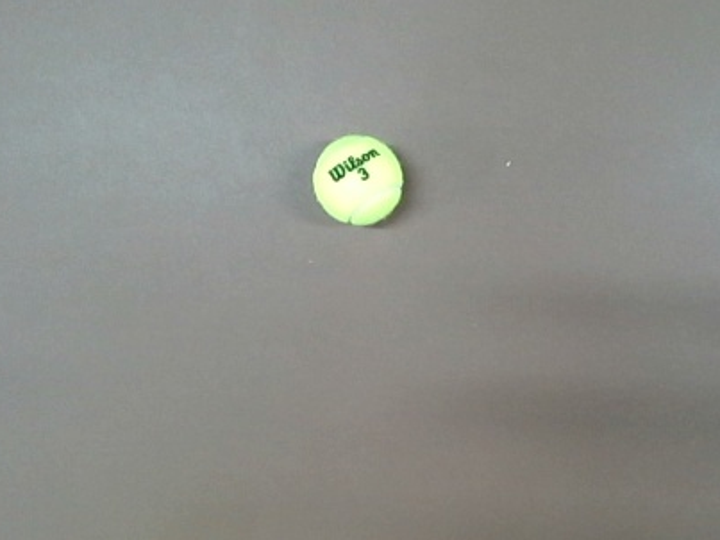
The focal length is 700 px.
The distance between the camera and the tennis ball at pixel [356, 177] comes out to fifty-one centimetres.
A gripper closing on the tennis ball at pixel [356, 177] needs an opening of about seven centimetres.
